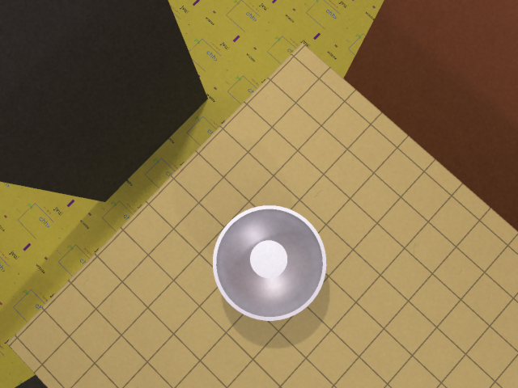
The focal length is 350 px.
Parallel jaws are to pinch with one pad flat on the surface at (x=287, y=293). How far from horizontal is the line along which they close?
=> 48°.
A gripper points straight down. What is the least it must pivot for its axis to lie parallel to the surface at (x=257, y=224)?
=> 48°.
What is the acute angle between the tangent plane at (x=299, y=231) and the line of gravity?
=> 41°.
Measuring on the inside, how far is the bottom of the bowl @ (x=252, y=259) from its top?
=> 4.1 centimetres.
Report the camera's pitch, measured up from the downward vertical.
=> 6°.
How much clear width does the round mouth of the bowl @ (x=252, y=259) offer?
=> 11.2 centimetres.
